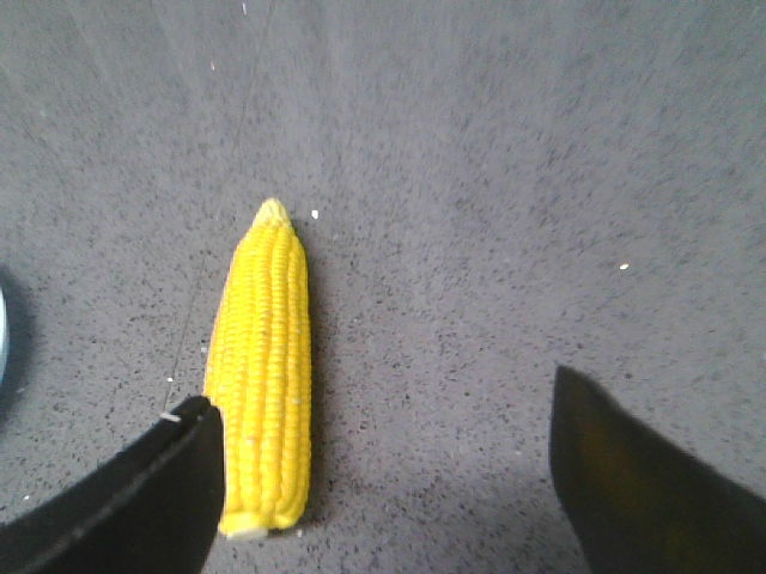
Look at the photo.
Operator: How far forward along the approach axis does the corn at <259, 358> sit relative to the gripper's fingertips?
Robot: roughly 13.7 cm
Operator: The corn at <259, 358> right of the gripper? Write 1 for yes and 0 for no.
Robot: 0
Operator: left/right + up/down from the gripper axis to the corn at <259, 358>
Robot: left by 5.8 cm / down by 5.8 cm
